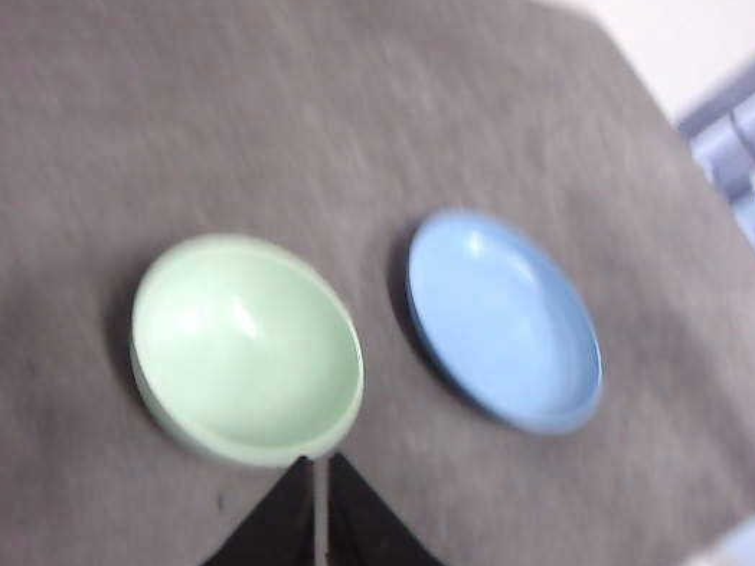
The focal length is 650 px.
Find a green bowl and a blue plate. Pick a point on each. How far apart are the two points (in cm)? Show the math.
Green bowl: pixel (247, 346), depth: about 40.7 cm
Blue plate: pixel (507, 317), depth: about 57.0 cm
Offset in the image plane: about 20.9 cm
Depth offset = 57.0 - 40.7 = 16.3 cm
Distance = sqrt(offset in the image plane^2 + depth offset^2) = sqrt(20.9^2 + 16.3^2) = 26.5 cm
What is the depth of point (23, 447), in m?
0.326
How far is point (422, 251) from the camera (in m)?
0.535
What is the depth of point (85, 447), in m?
0.340
